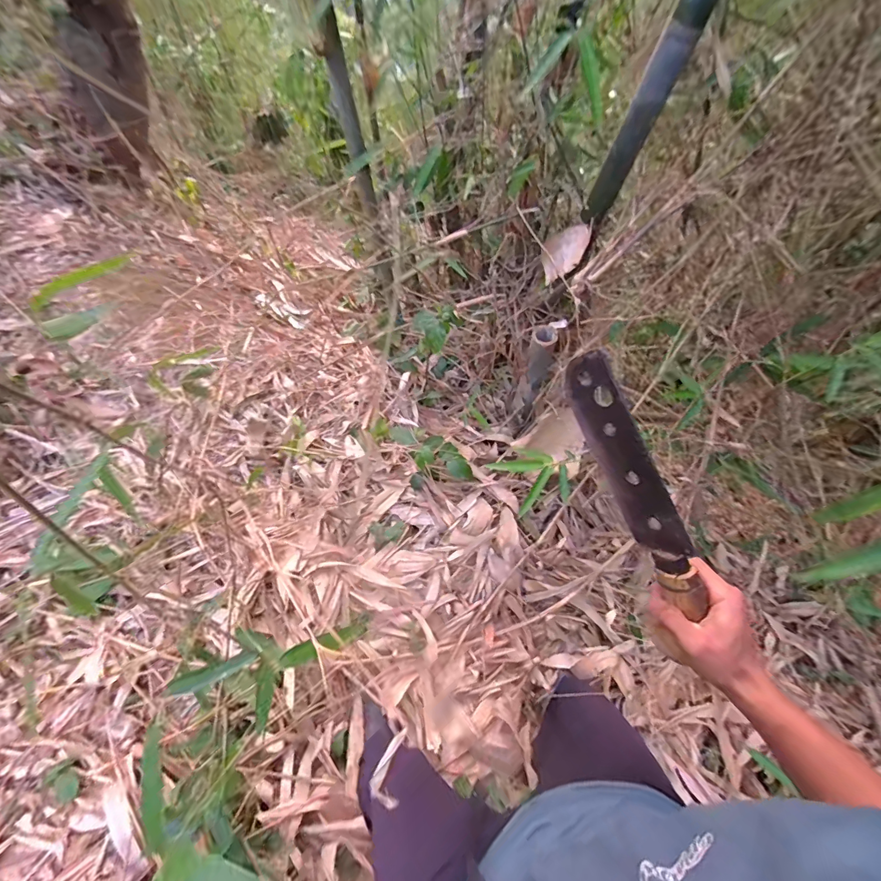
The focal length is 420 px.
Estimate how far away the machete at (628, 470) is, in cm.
40.3
